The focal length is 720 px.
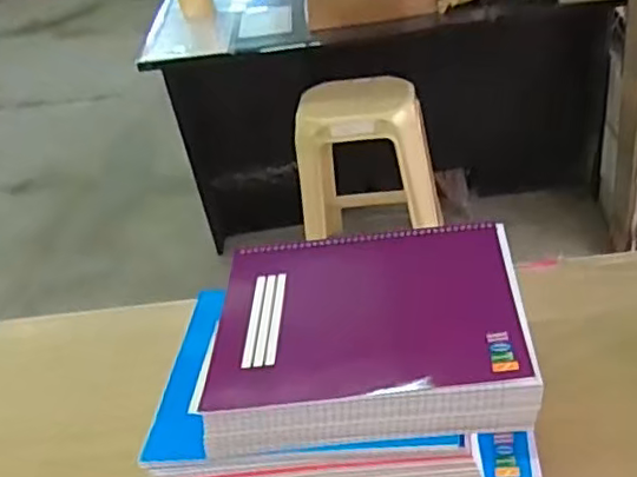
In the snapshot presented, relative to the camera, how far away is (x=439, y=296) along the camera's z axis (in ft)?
2.00

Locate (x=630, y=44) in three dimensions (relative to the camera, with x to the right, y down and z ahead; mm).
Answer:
(933, -583, 2057)

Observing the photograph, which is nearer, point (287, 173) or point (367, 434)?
point (367, 434)

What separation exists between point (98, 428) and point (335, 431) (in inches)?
16.28

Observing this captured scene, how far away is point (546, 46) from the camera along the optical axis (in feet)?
8.29

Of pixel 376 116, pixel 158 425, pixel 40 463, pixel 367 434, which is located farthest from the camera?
pixel 376 116

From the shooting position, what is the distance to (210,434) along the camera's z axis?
21.78 inches

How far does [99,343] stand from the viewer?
3.347ft

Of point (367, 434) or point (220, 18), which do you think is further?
point (220, 18)

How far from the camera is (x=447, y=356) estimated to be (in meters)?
0.55

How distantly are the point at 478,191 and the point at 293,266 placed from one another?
7.495ft

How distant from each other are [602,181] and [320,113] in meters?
1.21

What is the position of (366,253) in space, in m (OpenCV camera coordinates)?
(0.046, 0.014, 0.682)

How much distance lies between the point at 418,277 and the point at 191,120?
2.08 m

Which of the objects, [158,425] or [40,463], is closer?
[158,425]

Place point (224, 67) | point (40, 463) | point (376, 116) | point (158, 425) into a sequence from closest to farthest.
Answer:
point (158, 425) → point (40, 463) → point (376, 116) → point (224, 67)

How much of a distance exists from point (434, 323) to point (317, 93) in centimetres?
180.0

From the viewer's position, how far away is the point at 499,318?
56.6cm

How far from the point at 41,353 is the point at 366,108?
138.9 cm

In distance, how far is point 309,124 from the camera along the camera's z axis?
7.229 feet

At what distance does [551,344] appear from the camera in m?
0.82

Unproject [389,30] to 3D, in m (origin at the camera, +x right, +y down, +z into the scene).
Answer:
(0.238, -0.691, 2.360)

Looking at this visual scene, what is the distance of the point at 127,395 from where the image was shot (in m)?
0.91
